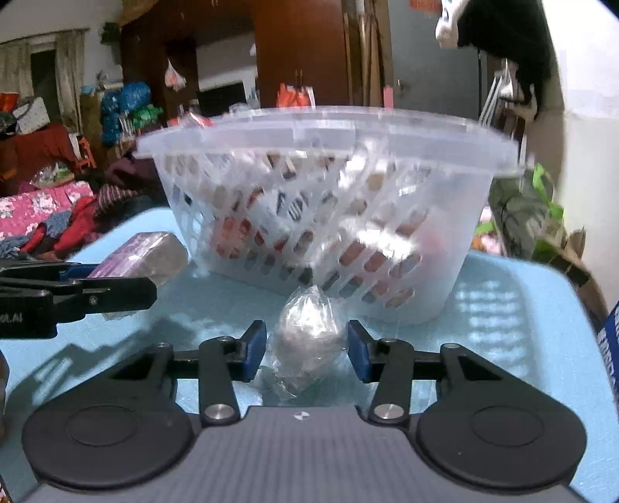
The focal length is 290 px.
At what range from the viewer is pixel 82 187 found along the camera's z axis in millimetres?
1411

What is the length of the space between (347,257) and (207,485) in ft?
0.506

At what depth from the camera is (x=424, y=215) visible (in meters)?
0.141

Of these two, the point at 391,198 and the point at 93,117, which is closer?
the point at 391,198

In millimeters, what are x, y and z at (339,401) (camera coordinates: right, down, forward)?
(18, 78, 143)

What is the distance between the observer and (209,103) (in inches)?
104.74

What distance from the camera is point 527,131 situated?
935mm

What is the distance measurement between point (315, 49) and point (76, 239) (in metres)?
2.091

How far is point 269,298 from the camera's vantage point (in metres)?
0.224

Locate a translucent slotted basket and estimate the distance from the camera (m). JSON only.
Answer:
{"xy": [321, 216], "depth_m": 0.168}

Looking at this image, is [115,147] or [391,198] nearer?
[391,198]

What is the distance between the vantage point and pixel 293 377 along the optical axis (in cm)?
12.6

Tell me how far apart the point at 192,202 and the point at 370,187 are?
144 mm

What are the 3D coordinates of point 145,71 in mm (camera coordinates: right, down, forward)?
(-1840, -2133, 2385)

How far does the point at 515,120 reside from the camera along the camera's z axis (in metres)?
0.987

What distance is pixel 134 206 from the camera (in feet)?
2.763

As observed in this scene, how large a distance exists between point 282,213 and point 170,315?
0.122 metres

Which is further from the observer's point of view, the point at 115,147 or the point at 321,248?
the point at 115,147
